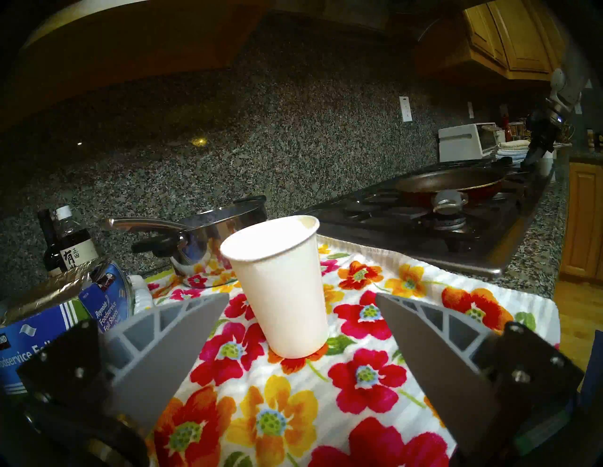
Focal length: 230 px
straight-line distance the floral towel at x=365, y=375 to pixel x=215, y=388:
12.0 centimetres
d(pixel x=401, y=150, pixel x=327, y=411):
105.1 centimetres
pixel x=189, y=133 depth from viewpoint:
53.8 centimetres
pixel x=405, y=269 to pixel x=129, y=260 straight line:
58.6 centimetres
